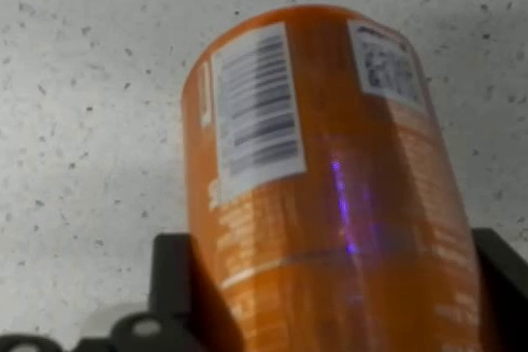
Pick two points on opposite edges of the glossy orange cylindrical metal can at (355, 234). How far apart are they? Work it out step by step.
Real span: about 5.2 cm
Opposite edges: (197, 276), (464, 207)
Apparent span = sqrt((464 - 197)^2 + (276 - 207)^2) = 276 px
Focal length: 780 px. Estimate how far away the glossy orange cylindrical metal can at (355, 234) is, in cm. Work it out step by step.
Distance from the camera = focal length * real span / apparent span = 780 * 5.2 / 276 = 14.7 cm
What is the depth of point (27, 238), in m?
0.296
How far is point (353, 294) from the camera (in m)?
0.126
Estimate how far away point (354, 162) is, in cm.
14.1
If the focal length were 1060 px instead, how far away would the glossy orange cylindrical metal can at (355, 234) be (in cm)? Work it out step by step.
Distance from the camera = focal length * real span / apparent span = 1060 * 5.2 / 276 = 20.0 cm
